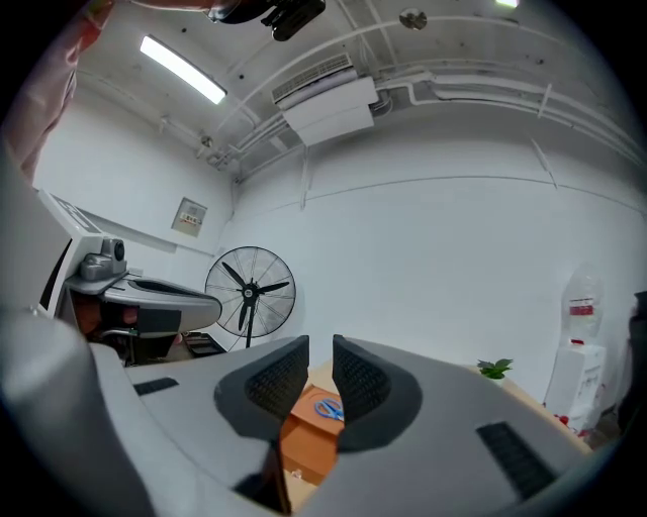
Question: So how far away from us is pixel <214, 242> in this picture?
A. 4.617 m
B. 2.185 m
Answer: B. 2.185 m

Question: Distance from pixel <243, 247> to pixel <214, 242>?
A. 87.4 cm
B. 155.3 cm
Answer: B. 155.3 cm

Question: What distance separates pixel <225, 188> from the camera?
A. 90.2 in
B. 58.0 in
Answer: A. 90.2 in

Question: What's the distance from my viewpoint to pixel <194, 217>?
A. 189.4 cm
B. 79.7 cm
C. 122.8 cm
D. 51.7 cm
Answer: A. 189.4 cm

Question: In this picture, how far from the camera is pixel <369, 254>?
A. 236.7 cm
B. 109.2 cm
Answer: B. 109.2 cm

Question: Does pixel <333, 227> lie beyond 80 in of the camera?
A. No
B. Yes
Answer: A. No

